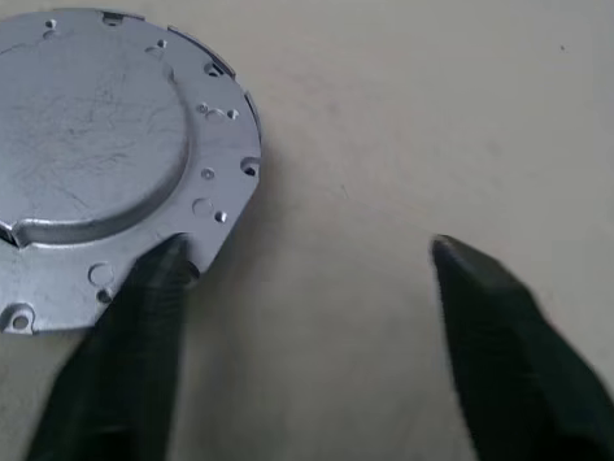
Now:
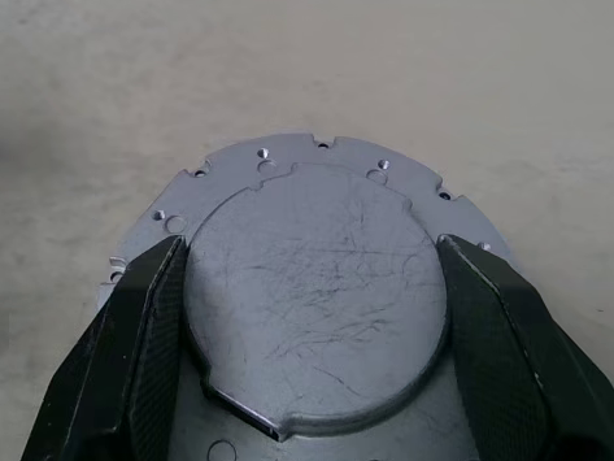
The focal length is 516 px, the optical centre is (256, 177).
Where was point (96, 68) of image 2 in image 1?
out of view
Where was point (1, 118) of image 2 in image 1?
out of view
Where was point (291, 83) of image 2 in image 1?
out of view
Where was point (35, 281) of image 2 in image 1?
out of view
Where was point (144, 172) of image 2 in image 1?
out of view
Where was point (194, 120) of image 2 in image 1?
out of view
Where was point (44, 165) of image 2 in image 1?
out of view
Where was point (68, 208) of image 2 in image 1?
out of view
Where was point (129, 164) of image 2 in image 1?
out of view
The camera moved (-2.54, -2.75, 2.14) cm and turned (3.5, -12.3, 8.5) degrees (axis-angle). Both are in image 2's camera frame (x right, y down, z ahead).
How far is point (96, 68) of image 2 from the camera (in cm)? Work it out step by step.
In image 1: out of view, so can't triangulate
Estimated depth: about 20.4 cm
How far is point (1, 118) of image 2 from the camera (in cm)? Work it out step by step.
In image 1: out of view, so can't triangulate
Estimated depth: about 18.9 cm
